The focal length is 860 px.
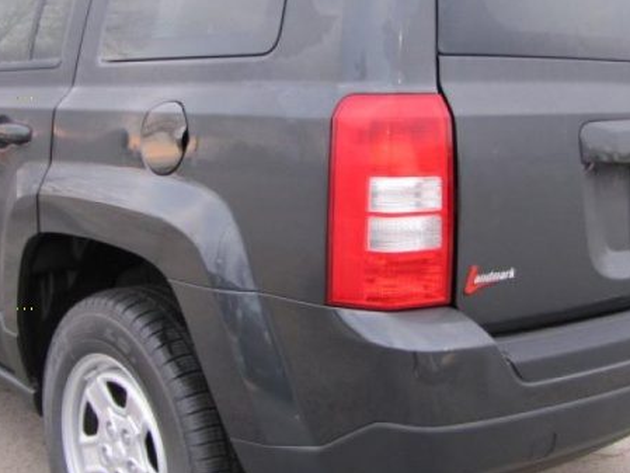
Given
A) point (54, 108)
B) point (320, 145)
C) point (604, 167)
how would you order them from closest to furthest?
point (320, 145) < point (604, 167) < point (54, 108)

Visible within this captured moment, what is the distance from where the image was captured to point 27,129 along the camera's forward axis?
2.48m

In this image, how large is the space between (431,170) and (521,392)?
50 centimetres

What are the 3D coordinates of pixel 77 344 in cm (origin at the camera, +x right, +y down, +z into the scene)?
(-64, 29, 230)

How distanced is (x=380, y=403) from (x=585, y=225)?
26.3 inches

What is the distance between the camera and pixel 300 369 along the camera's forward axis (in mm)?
1757

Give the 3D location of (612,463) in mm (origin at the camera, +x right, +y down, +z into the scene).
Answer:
(1096, 838, 3179)

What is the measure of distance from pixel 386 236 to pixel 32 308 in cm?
138

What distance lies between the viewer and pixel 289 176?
1757mm

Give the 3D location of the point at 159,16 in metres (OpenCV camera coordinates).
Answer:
(-0.40, -0.56, 2.19)

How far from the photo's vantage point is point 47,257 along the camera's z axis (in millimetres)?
2515

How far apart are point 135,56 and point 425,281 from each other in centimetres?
101

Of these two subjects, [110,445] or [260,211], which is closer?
[260,211]

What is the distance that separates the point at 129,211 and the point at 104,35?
22.8 inches

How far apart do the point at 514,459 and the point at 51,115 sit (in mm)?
1531

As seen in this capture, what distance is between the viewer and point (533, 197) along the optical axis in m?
1.86

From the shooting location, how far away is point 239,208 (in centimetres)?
184

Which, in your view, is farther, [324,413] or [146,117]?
[146,117]

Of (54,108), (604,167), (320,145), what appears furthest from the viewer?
(54,108)

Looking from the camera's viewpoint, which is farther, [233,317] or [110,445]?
[110,445]

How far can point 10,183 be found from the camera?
100 inches

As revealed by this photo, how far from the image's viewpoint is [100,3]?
2.37 m

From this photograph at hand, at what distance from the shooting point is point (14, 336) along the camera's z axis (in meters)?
2.60
